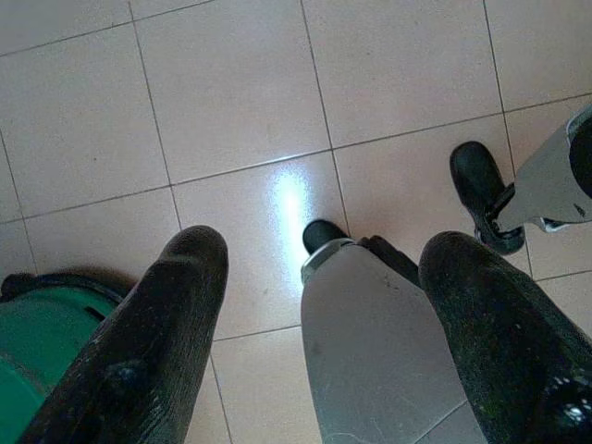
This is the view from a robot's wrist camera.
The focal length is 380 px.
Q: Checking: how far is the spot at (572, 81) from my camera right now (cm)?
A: 59.3 centimetres
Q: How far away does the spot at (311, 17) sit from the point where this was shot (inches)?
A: 24.1 inches
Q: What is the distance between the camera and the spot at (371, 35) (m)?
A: 0.610 metres
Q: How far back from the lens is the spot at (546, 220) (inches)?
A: 18.0 inches
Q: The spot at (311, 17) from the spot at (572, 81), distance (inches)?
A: 17.1 inches
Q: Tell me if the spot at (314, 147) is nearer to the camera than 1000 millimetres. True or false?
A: true
